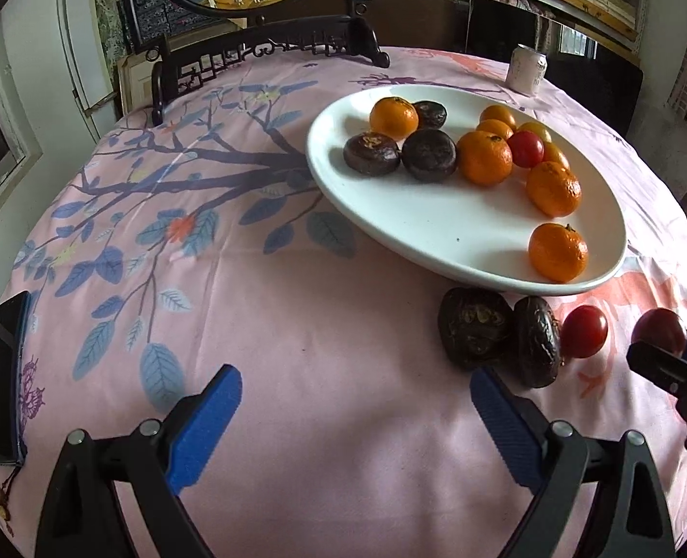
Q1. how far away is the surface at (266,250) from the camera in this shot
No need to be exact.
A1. ~175 millimeters

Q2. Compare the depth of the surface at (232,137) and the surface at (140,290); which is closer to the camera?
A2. the surface at (140,290)

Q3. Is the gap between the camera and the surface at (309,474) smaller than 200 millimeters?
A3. yes

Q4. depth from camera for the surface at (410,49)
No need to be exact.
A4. ~501 millimeters

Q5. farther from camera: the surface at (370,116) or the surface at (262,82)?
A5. the surface at (262,82)

